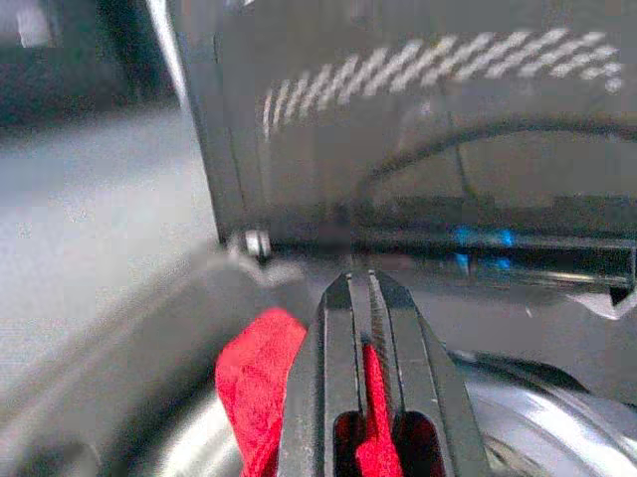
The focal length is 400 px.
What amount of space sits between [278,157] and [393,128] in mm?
116

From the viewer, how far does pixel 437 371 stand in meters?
0.073

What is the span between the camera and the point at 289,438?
6.4 centimetres

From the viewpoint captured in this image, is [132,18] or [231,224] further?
[132,18]

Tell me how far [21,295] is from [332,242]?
331mm

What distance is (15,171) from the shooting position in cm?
40.9

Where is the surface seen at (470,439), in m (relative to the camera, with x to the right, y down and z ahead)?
(0.024, 0.033, 0.063)

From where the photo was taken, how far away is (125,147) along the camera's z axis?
1.657ft

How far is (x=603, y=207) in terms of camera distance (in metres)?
0.261

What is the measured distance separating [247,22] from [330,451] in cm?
34.7

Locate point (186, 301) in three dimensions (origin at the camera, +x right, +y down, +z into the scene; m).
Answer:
(-0.125, 0.065, 0.380)

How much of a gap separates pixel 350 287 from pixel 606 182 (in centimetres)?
24.1

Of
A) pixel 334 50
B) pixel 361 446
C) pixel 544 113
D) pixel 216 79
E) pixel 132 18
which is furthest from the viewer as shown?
pixel 132 18

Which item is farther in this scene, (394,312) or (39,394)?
(39,394)

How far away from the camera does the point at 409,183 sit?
12.89 inches

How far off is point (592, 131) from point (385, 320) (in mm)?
243

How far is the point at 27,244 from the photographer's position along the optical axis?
1.382 ft

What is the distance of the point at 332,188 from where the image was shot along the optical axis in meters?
0.365

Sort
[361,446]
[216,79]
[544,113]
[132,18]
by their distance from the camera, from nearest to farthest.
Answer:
[361,446] < [544,113] < [216,79] < [132,18]

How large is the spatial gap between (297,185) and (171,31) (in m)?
0.186

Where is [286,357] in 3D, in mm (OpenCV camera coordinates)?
(-8, 29, 93)

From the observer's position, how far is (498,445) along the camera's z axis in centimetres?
35.8

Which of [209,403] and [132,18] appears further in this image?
[132,18]
